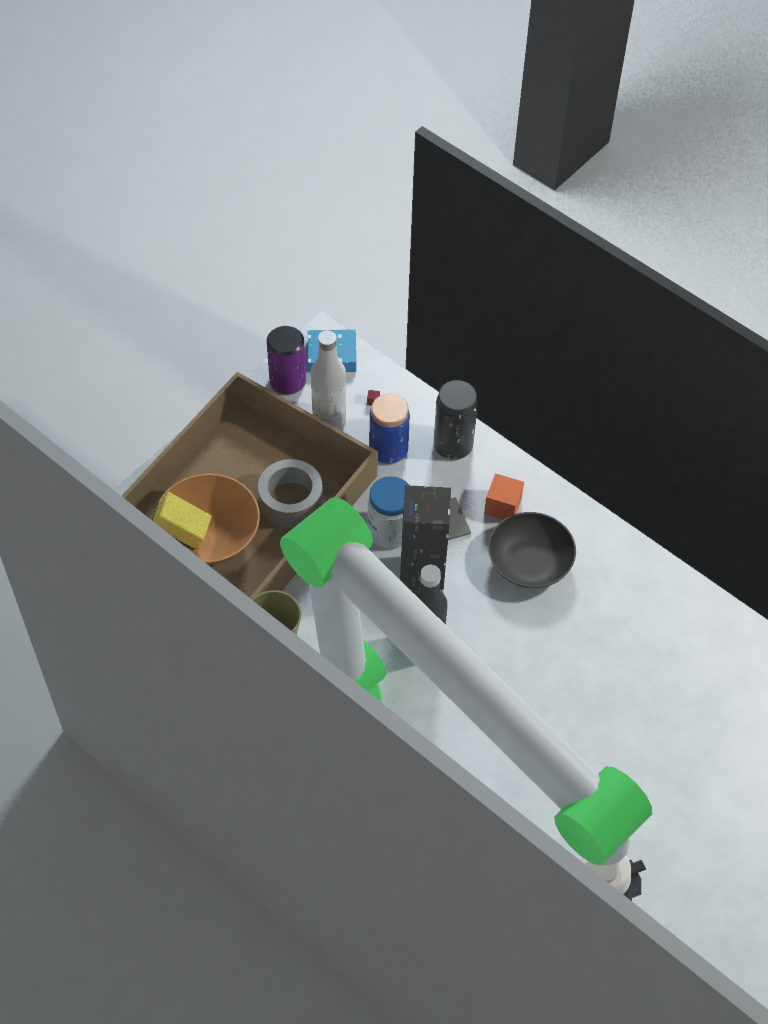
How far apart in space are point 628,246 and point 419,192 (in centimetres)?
104.5

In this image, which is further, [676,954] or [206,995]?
[206,995]

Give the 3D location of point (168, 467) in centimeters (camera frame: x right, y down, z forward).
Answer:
(-37.0, -7.6, 275.7)

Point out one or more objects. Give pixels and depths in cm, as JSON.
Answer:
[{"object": "box", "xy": [424, 532], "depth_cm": 250.7}]

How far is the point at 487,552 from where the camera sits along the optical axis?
106.76 inches

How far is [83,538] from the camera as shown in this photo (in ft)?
7.386

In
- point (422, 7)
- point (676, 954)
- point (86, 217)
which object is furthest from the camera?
point (422, 7)

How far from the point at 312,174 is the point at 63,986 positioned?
6.824 feet

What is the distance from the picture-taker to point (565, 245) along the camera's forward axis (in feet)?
9.247

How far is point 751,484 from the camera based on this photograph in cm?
290.4

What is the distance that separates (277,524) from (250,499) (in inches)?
2.59

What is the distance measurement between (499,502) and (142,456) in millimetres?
1124

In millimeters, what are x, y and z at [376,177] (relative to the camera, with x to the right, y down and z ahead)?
(-19, -840, 4029)

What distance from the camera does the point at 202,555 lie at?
2691 mm

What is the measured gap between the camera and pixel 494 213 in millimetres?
2899

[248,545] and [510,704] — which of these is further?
[248,545]

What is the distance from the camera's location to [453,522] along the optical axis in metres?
2.736

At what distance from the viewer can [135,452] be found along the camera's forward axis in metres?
3.562
